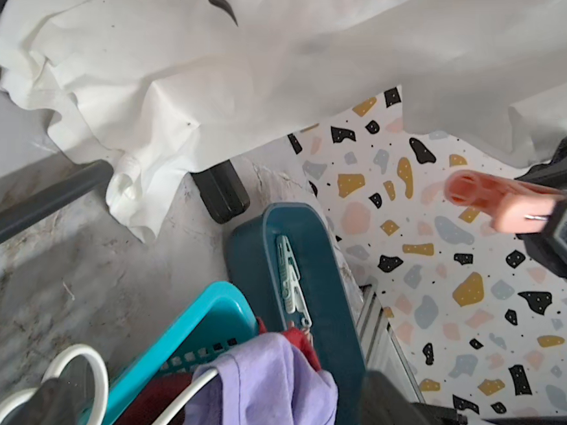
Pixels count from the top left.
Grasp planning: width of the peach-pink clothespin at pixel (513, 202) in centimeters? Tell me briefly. The peach-pink clothespin at pixel (513, 202): about 1.9 cm.
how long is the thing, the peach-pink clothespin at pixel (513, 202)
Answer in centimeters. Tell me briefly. 4.0 cm, roughly.
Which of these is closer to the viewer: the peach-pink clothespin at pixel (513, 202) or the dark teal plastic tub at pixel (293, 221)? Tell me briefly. The nearer one is the peach-pink clothespin.
